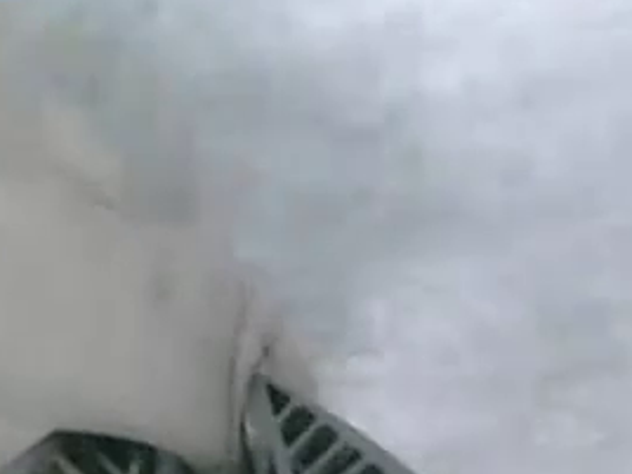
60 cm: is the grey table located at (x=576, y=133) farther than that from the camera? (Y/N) N
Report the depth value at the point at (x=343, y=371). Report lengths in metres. Approximately 0.314 m
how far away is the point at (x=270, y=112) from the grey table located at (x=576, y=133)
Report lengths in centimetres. Approximately 10.0 cm
